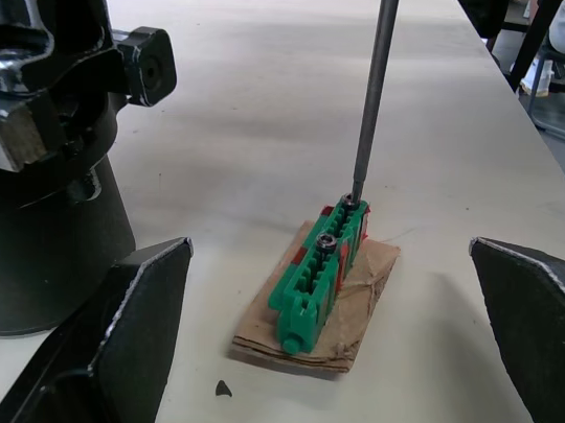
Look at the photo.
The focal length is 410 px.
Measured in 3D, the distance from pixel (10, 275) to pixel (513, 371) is 4.2 inches.
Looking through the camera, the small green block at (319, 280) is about 3.6 inches away.
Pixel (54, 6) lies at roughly 2.5 inches from the camera.
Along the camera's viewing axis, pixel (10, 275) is 3.5 inches out.
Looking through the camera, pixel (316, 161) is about 6.2 inches away.
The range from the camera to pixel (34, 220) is 3.3 inches.
